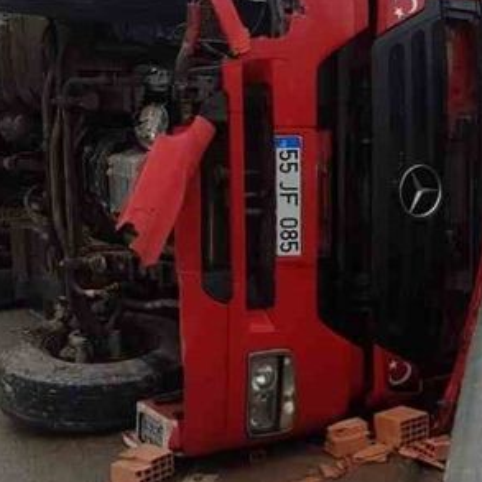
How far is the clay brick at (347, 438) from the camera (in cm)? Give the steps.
Opposite edges: (324, 438), (370, 438)
Real size: about 18.6 cm
Apparent size = 370 - 324 = 46 px
Focal length: about 910 px
Depth = focal length * real size / apparent size = 910 * 18.6 / 46 = 368.0 cm
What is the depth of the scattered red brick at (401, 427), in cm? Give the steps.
Opposite edges: (372, 427), (430, 427)
Real size: about 24.0 cm
Apparent size = 430 - 372 = 58 px
Depth = focal length * real size / apparent size = 910 * 24.0 / 58 = 376.6 cm
